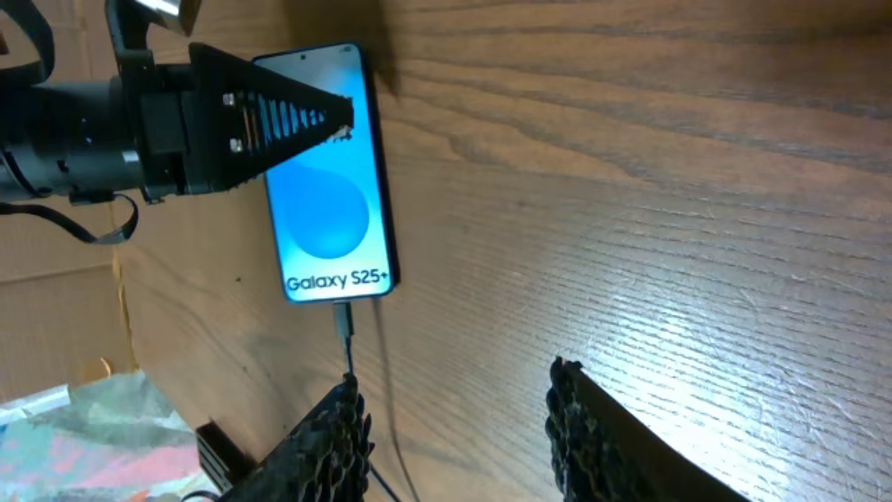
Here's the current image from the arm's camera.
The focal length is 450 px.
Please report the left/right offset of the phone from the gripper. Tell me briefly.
Probably 3 in left.
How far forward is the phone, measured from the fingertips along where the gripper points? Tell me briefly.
Still 8 in.
